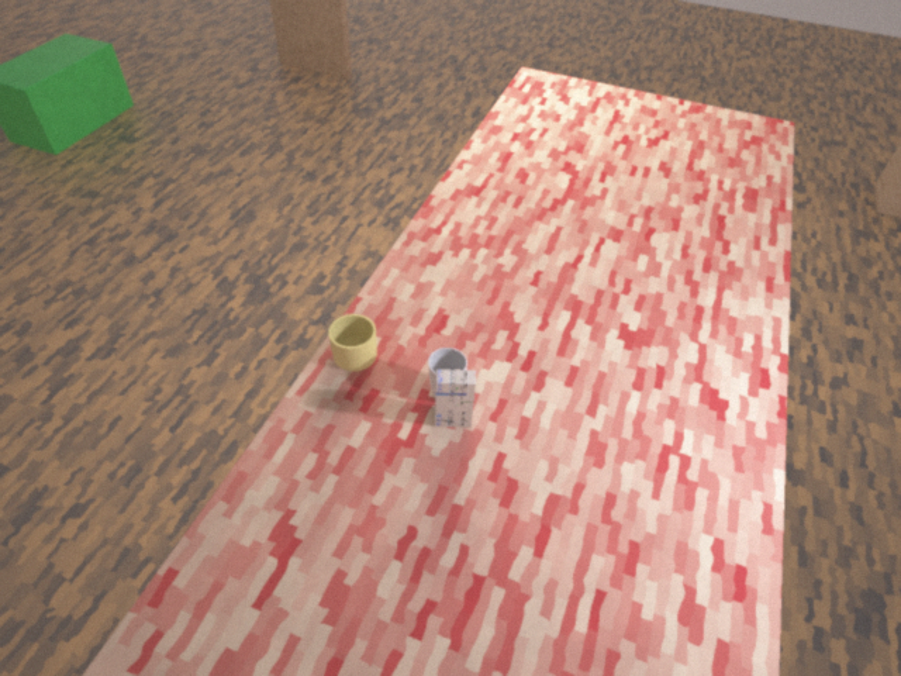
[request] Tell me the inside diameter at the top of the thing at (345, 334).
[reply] 5.5 centimetres
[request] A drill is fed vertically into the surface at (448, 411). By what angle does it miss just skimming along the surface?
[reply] 0 deg
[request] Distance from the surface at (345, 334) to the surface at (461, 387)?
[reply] 21.4 centimetres
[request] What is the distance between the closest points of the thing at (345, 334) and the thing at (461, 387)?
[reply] 11.4 centimetres
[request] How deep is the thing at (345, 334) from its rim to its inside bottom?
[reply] 3.9 centimetres
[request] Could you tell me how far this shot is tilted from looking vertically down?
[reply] 42 deg
